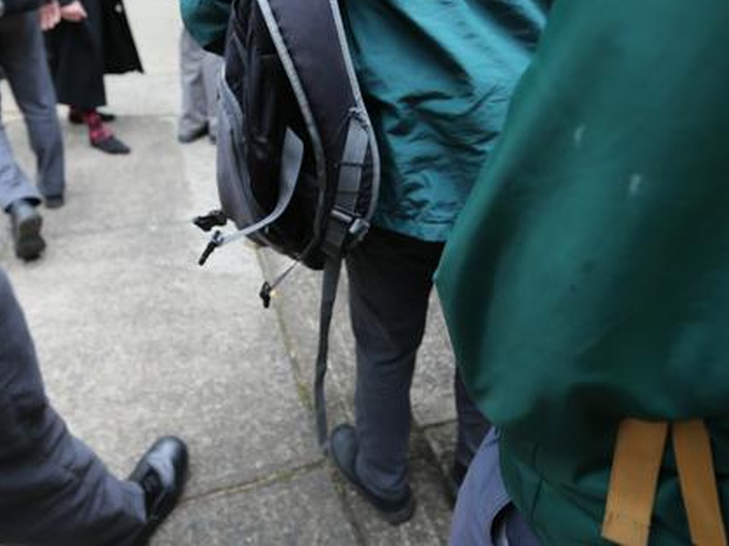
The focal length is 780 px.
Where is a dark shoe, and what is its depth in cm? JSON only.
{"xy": [351, 475], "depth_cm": 182.1}
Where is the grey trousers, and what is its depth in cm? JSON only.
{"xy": [393, 354], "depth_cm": 159.0}
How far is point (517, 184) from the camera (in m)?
0.74
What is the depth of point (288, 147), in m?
1.27
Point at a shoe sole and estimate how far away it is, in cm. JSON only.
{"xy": [372, 498], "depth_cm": 176.2}
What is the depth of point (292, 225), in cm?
136.2
